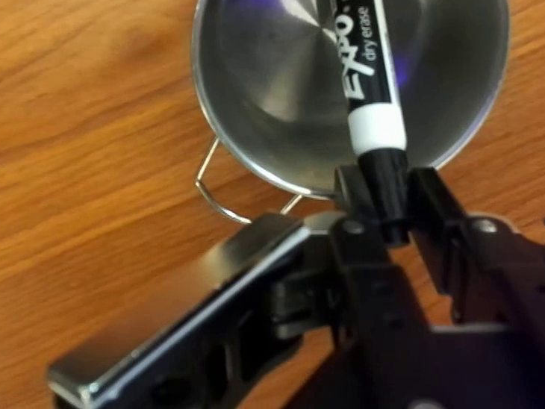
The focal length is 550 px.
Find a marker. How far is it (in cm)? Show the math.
Location: (377, 127)
Edges: (342, 82), (394, 73)
Apparent size = sqrt((394 - 342)^2 + (82 - 73)^2) = 53 px
Actual size: about 1.6 cm
Distance from the camera = focal length * actual size / apparent size = 550 * 1.6 / 53 = 16.6 cm
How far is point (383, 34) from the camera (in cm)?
16.9
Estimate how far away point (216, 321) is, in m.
0.098
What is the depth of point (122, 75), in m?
0.221
